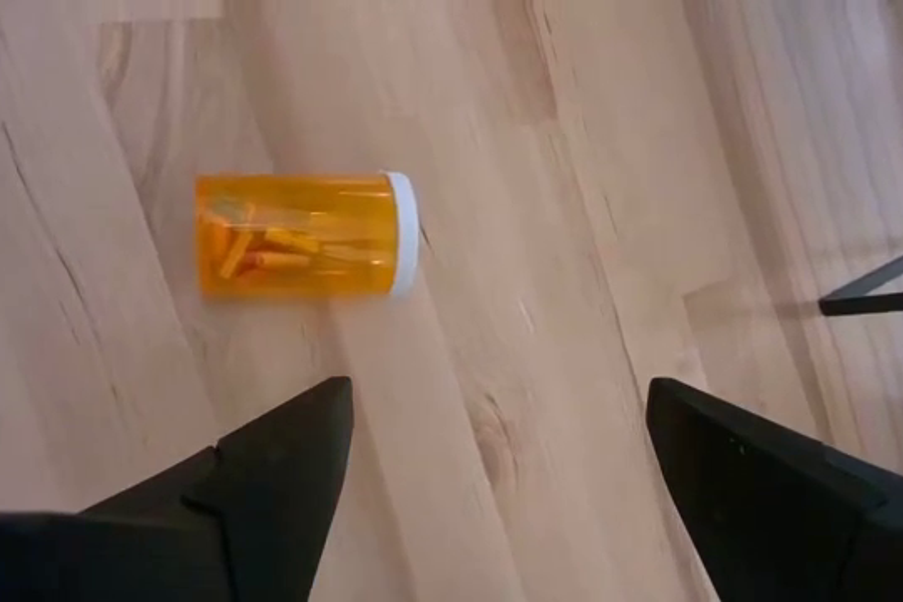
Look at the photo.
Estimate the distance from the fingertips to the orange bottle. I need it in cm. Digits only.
10
